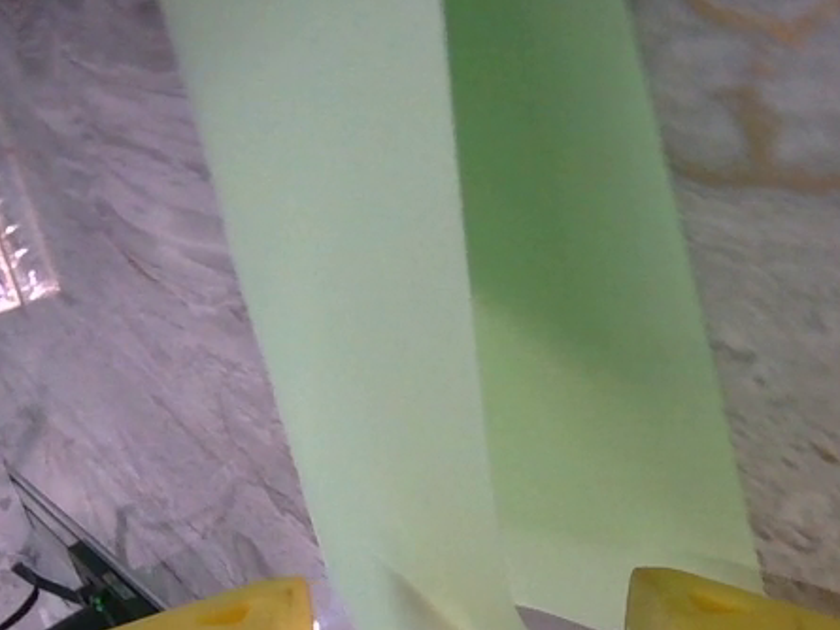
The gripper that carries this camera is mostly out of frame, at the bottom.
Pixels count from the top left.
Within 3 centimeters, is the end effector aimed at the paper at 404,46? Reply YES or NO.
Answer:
NO
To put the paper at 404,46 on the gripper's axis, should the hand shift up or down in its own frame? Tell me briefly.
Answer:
Shift up.
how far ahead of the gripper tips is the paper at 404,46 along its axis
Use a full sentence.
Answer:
The remaining forward travel before the fingers are even with the paper at 404,46 is 0.033 meters.
